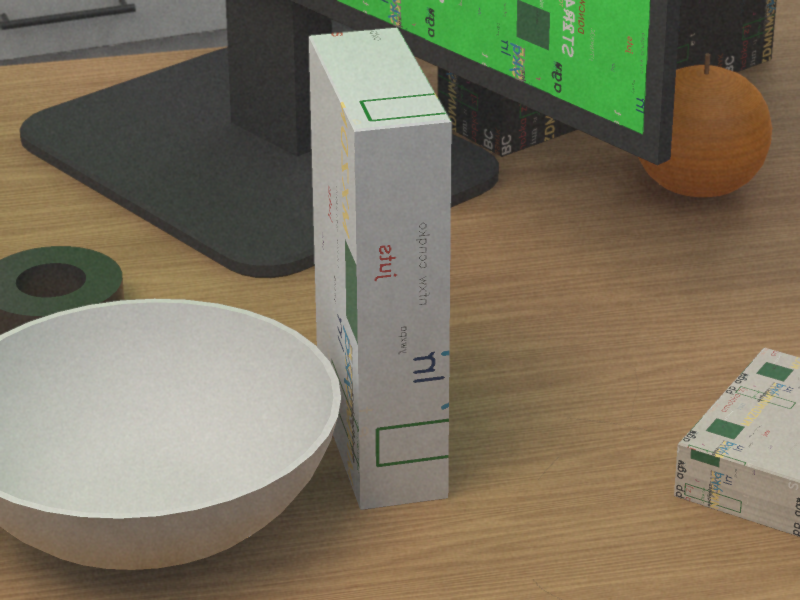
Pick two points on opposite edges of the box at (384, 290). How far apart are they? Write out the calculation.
True size ~ 19.0 cm
Edge pixels: (378, 29), (390, 505)
Size in the image = sqrt((390 - 378)**2 + (505 - 29)**2) = 476 px
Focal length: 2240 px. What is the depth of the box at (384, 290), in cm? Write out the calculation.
Depth = focal length * true size / size in the image = 2240 * 19.0 / 476 = 89.4 cm
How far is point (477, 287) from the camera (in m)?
1.054
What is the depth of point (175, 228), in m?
1.091
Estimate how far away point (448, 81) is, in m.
1.189
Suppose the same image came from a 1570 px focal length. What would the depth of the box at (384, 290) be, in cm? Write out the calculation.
Depth = focal length * true size / size in the image = 1570 * 19.0 / 476 = 62.7 cm
